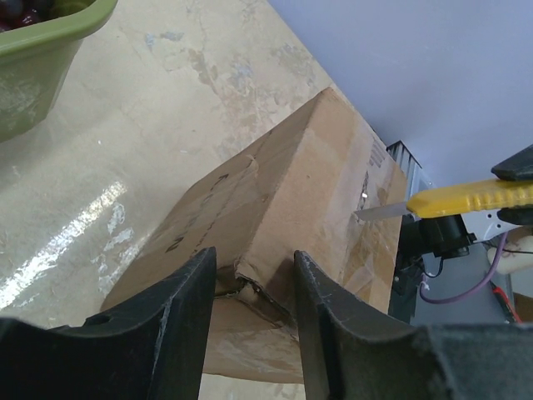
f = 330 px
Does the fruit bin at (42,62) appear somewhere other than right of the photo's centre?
yes
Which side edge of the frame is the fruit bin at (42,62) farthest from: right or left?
right
